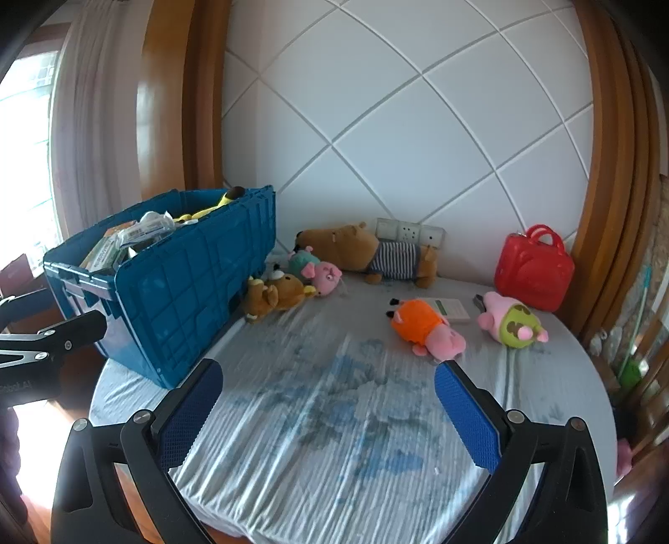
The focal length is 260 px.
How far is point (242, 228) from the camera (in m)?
0.565
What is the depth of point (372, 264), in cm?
84.3
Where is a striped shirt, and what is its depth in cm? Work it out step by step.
Location: (396, 259)
Opposite edges: (374, 255), (418, 264)
Span in pixels = √((418 − 374)² + (264 − 255)²) = 45 px
Actual span ≈ 14.7 cm
Distance from the camera = focal length × actual span / span in pixels = 260 × 14.7 / 45 = 84.9 cm
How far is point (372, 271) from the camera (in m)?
0.852
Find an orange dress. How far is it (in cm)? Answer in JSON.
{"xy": [419, 318], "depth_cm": 58.3}
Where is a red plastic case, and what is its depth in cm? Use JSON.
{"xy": [533, 273], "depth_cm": 67.6}
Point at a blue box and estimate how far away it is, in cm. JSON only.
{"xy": [166, 303], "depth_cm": 34.9}
